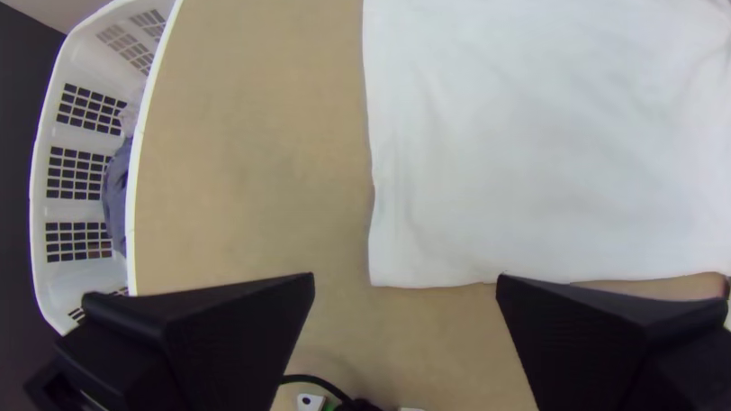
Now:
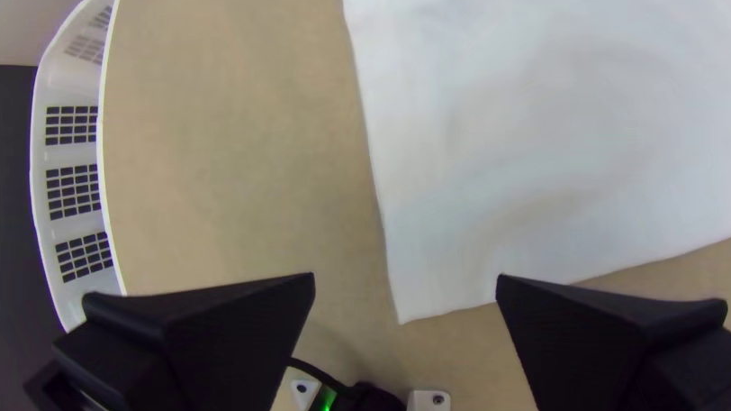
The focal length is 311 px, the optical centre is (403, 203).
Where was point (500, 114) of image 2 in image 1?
[493, 214]
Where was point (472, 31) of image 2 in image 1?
[484, 152]
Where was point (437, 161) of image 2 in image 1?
[446, 241]
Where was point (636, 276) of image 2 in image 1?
hidden
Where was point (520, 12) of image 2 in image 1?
[520, 140]
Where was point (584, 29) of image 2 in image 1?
[563, 156]
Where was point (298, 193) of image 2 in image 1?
[338, 247]
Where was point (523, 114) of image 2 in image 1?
[508, 216]
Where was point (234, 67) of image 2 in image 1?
[296, 133]
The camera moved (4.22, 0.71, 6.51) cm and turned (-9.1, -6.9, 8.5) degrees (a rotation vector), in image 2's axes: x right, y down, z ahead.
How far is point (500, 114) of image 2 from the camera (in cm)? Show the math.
Same point in image 1: (493, 214)
Lens distortion: small
With the camera's turn undone = (493, 214) rotated by (9.1, 6.9, -8.5) degrees = (533, 147)
Disparity in x = 533 − 500 = 33 px
Pixels from centre = 533 − 403 = 130 px
Depth = (focal length × move right − pixels from centre × move ahead) ÷ disparity = (311 × 4.22 − 130 × 6.51) ÷ 33 = (1312.42 − 846.3) ÷ 33 = 466.12 ÷ 33 = 14.1 cm
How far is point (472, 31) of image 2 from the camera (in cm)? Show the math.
Same point in image 1: (484, 152)
Lens distortion: too large to triangulate
Estimated depth ≈ 14.5 cm
